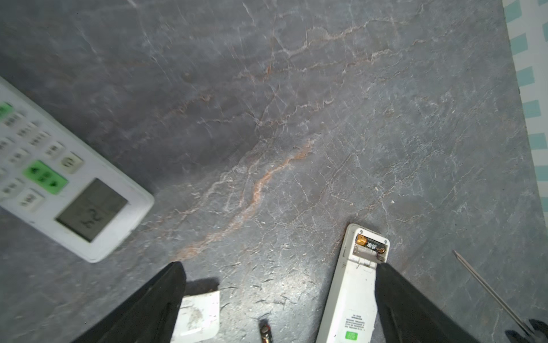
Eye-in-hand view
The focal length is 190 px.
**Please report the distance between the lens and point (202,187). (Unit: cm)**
approx. 17.7cm

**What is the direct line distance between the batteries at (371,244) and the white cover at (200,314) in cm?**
approx. 18.2cm

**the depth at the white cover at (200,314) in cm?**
approx. 16.5cm

